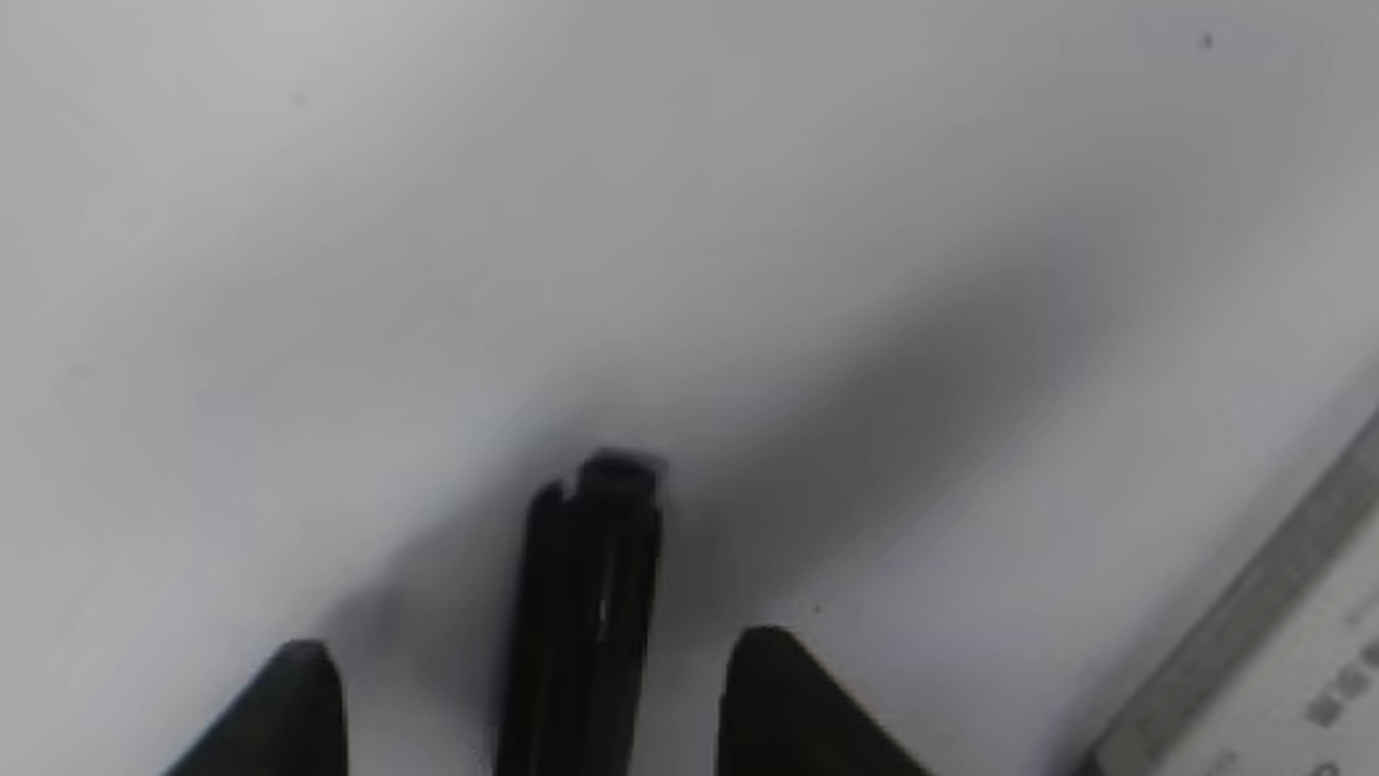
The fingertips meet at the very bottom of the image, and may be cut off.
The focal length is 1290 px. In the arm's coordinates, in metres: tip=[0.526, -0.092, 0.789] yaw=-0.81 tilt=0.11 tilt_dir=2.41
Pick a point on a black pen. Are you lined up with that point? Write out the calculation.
Black pen: at (580, 753)
Where the gripper would land: (540, 699)
Error right in the image ≈ 0.004 m
Error up in the image ≈ -0.006 m
Image right, in the arm's axes = (cos(yaw), sin(yaw)) = (cos(-0.81), sin(-0.81)) = (0.689, -0.724)
Image up, in the arm's axes = (-sin(yaw), cos(yaw)) = (0.724, 0.689)
Move = error right * image right + error up * image up = 0.004 * (0.689, -0.724) + (-0.006) * (0.724, 0.689) = (-0.002, -0.007) m
Target = tip + move = (0.526, -0.092) + (-0.002, -0.007) = (0.524, -0.099) m
Length of the move = sqrt((-0.002)^2 + (-0.007)^2) = 0.007 m
Lined up (within 0.02 m)? 0.007 < 0.02, so yes
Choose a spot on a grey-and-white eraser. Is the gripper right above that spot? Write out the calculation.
Grey-and-white eraser: at (1256, 703)
Where the gripper would land: (540, 699)
Error right in the image ≈ 0.065 m
Error up in the image ≈ 0.006 m
Image right, in the arm's axes = (cos(yaw), sin(yaw)) = (cos(-0.81), sin(-0.81)) = (0.689, -0.724)
Image up, in the arm's axes = (-sin(yaw), cos(yaw)) = (0.724, 0.689)
Move = error right * image right + error up * image up = 0.065 * (0.689, -0.724) + 0.006 * (0.724, 0.689) = (0.049, -0.043) m
Target = tip + move = (0.526, -0.092) + (0.049, -0.043) = (0.575, -0.135) m
Length of the move = sqrt(0.049^2 + (-0.043)^2) = 0.065 m
Lined up (within 0.02 m)? 0.065 >= 0.02, so no
